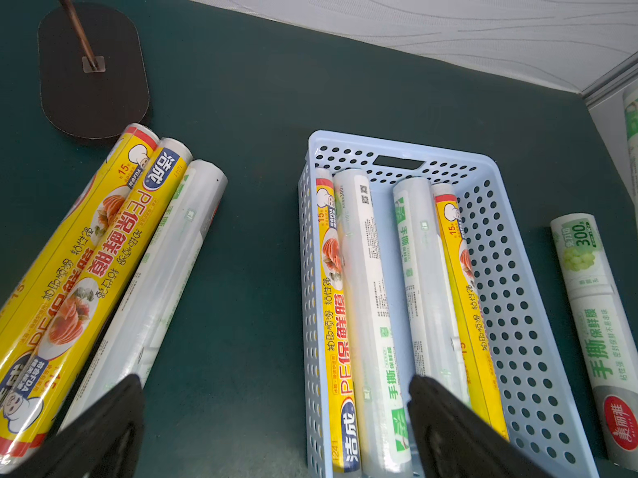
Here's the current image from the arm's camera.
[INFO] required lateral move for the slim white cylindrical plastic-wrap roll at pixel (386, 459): right
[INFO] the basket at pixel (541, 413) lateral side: right
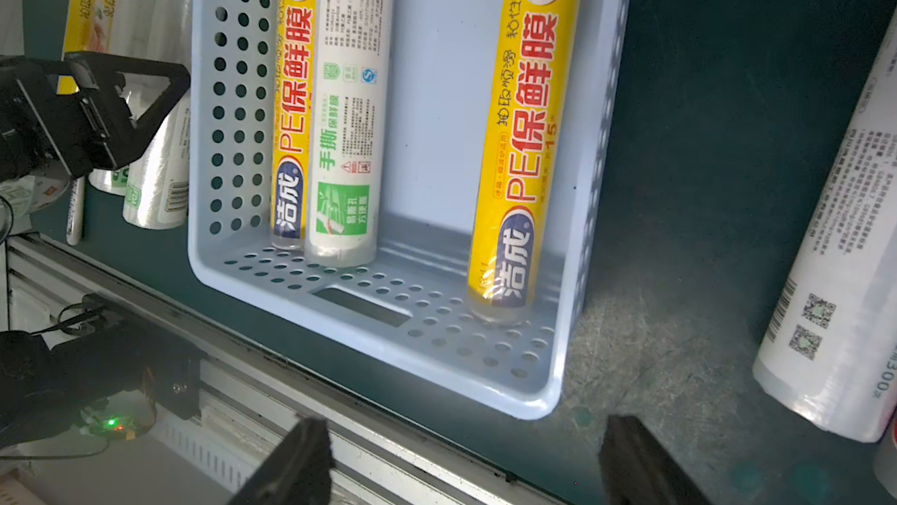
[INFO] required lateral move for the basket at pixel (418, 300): left
